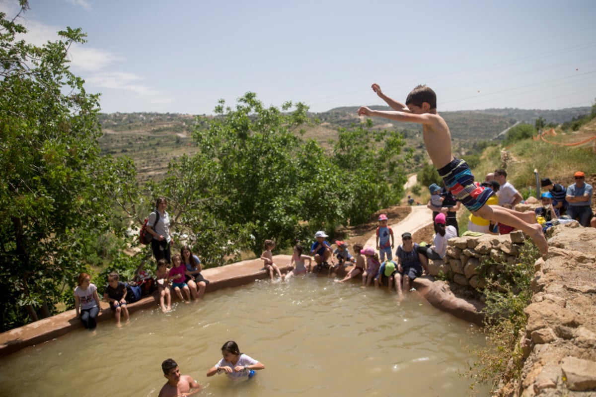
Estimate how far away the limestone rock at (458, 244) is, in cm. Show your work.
Endpoints: (447, 243), (467, 243)
Physical size: about 33.1 cm
Size in the image = 467 - 447 = 20 px
Focal length: about 390 px
Depth = focal length * physical size / size in the image = 390 * 33.1 / 20 = 645.5 cm
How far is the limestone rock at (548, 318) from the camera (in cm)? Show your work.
Endpoints: (526, 325), (578, 318)
Physical size: about 38.3 cm
Size in the image = sqrt((578 - 526)^2 + (325 - 318)^2) = 52 px
Depth = focal length * physical size / size in the image = 390 * 38.3 / 52 = 287.2 cm
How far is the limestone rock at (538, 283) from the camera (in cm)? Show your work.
Endpoints: (544, 273), (533, 292)
Physical size: about 19.9 cm
Size in the image = sqrt((544 - 533)^2 + (292 - 273)^2) = 22 px
Depth = focal length * physical size / size in the image = 390 * 19.9 / 22 = 352.8 cm
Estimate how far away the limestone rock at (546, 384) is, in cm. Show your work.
Endpoints: (533, 389), (555, 381)
Physical size: about 12.8 cm
Size in the image = sqrt((555 - 533)^2 + (389 - 381)^2) = 23 px
Depth = focal length * physical size / size in the image = 390 * 12.8 / 23 = 217.0 cm
